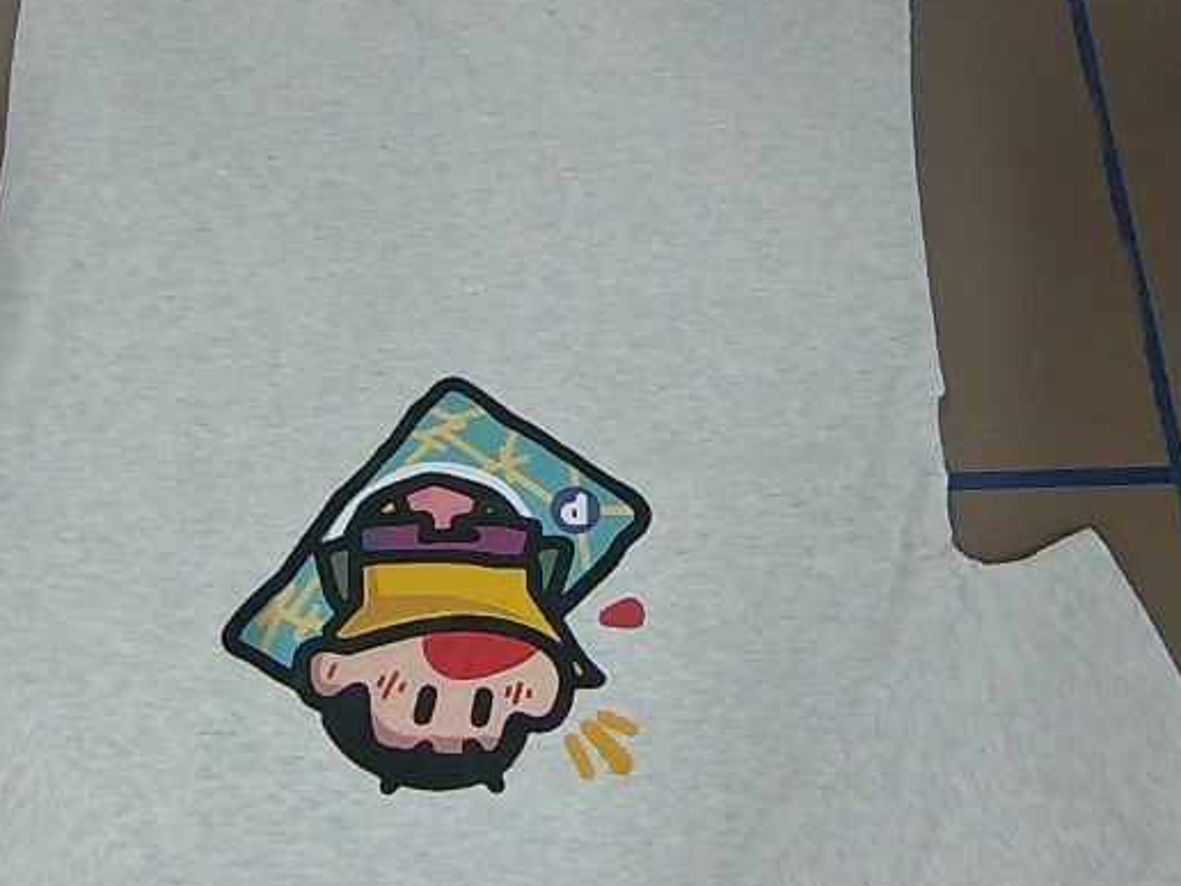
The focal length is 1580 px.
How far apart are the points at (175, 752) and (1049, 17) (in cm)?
66.4
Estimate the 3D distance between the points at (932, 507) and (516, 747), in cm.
25.3
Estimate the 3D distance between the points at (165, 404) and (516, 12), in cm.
31.8
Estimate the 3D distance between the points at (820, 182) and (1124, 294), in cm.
18.4
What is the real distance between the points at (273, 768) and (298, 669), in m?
0.048
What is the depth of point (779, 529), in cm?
83.3
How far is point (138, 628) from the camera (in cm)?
79.7
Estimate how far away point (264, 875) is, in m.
0.750
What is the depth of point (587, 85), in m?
0.940
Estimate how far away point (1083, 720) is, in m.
0.797
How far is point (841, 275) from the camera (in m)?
0.895
